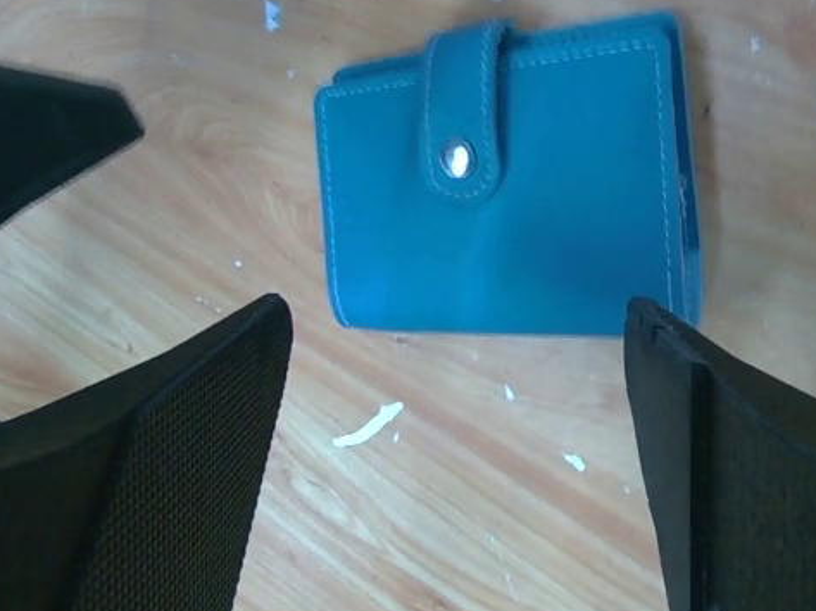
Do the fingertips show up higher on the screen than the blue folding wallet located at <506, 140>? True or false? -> false
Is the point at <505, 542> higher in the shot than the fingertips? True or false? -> false
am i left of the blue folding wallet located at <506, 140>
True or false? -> true
